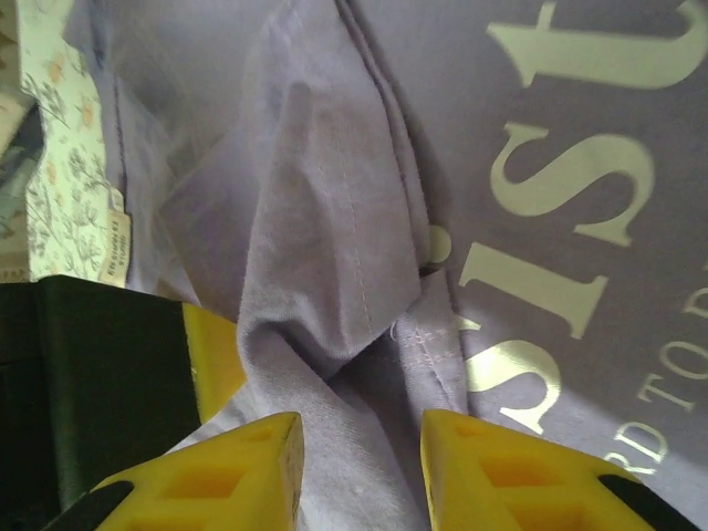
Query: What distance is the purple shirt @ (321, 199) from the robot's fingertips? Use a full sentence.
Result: From the end effector fingertips to the purple shirt @ (321, 199) it is 66mm.
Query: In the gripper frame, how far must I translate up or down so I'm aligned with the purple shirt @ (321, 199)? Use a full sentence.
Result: The TCP, moving up or down in the gripper's frame to center on the purple shirt @ (321, 199), needs to go 35mm up.
